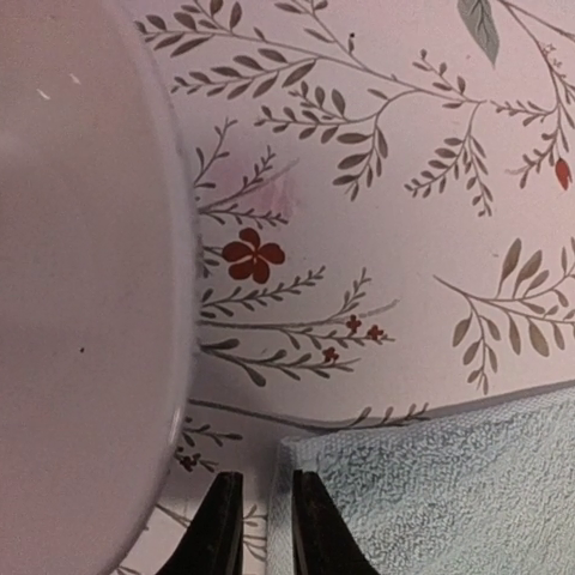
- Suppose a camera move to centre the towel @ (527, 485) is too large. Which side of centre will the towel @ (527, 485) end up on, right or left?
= left
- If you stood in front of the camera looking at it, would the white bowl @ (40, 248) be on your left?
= no
